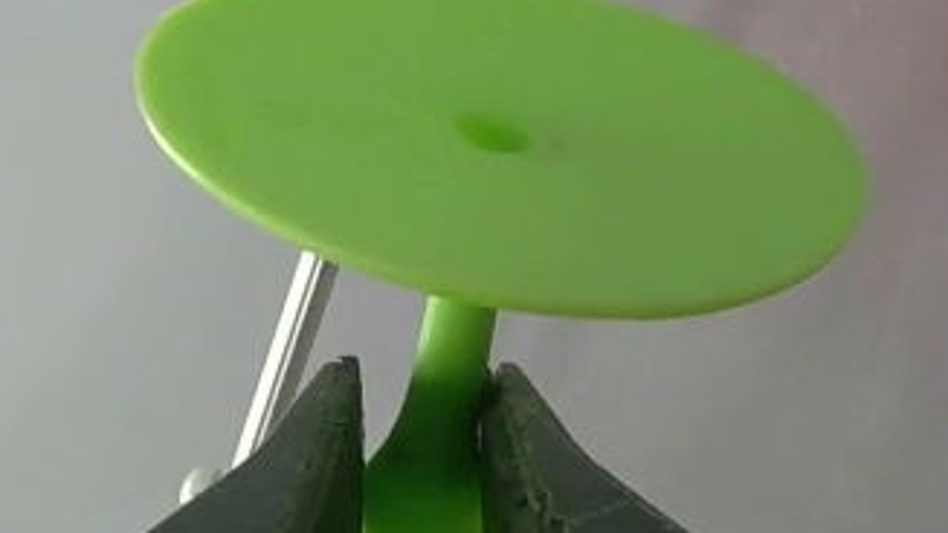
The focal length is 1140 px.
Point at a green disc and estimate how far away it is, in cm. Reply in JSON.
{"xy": [488, 143], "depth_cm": 11.9}
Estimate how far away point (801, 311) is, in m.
0.73
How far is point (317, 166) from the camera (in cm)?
11.2
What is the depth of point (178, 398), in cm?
79.4
